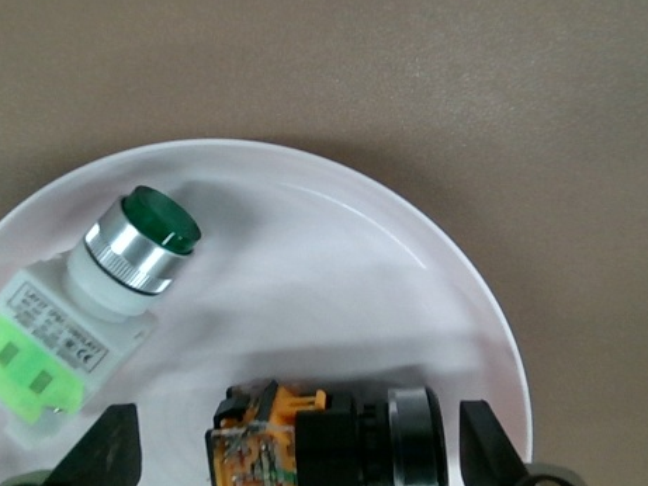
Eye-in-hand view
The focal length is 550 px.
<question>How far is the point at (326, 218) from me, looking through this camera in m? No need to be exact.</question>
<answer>0.17 m from the camera.</answer>
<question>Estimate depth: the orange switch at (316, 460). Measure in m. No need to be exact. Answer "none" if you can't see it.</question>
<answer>About 0.15 m from the camera.</answer>
